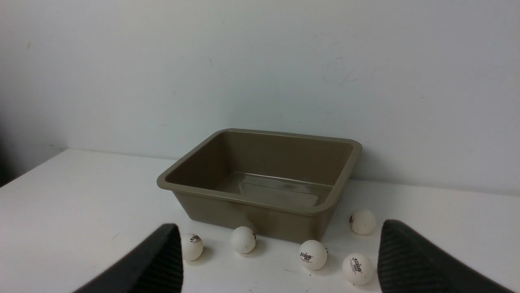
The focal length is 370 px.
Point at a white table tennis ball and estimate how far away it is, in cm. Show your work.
Pixel: (313, 251)
Opposite edges: (299, 254), (326, 254)
Span in the image = 326 - 299 = 27 px
Physical span: about 3.8 cm
Depth = focal length * physical span / span in the image = 370 * 3.8 / 27 = 52.1 cm
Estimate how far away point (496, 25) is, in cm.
52.7
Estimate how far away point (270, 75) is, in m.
0.690
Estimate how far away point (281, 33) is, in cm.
64.5
